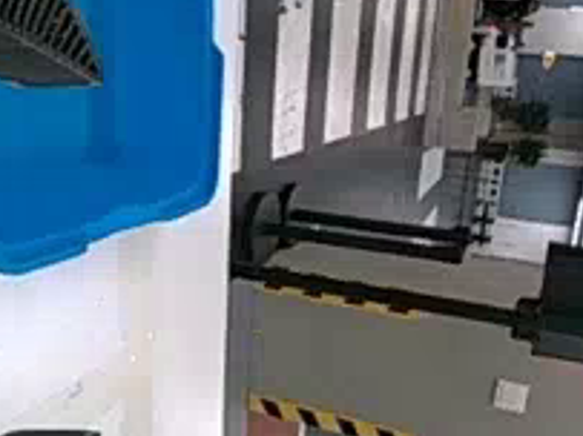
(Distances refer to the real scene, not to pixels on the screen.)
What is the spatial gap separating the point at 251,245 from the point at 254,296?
27.1 centimetres

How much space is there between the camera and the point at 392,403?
2673 mm

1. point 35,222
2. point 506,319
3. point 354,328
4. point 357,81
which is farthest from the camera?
point 357,81

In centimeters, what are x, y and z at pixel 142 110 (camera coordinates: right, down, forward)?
(-11.4, -8.2, 49.0)

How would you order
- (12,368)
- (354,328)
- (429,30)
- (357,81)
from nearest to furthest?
1. (12,368)
2. (354,328)
3. (357,81)
4. (429,30)

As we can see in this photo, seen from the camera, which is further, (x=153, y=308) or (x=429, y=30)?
(x=429, y=30)

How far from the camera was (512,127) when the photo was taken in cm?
1012.2

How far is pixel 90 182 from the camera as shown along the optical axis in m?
0.44

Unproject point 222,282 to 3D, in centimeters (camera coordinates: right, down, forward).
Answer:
(-7.8, 7.4, 71.0)

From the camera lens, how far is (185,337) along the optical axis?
0.64m

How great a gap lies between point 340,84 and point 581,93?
7.52 meters

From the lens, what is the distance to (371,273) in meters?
2.79

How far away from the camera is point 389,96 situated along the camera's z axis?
4.84m

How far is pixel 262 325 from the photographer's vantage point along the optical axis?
9.311ft

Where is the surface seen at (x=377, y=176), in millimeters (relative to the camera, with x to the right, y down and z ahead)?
(689, -326, 4950)

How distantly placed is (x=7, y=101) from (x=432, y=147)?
23.173 feet

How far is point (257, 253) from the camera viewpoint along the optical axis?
2.75m

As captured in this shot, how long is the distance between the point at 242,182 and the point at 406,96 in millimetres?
3309

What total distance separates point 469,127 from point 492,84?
238.1 cm

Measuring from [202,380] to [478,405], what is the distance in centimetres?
211.9

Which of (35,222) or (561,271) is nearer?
(35,222)

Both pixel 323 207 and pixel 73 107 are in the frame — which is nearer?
pixel 73 107

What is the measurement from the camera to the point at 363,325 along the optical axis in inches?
104.30
